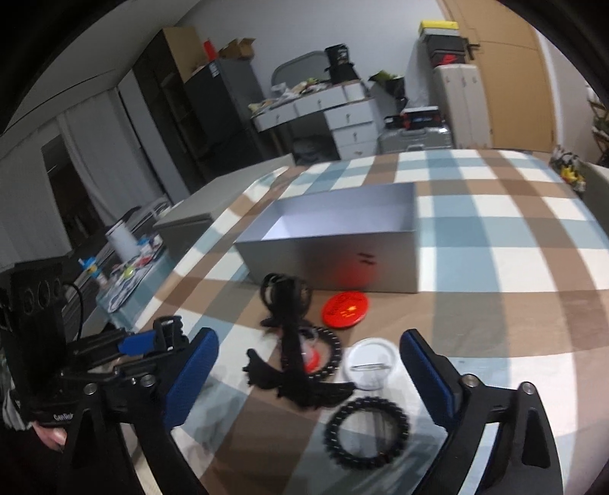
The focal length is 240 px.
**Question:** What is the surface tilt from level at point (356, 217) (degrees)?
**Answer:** 86°

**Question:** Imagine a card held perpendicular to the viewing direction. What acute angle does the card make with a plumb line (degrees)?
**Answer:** 31°

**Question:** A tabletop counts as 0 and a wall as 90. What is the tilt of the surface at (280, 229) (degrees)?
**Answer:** 89°

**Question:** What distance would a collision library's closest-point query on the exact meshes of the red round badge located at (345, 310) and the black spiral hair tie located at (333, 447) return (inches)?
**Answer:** 2.5 in

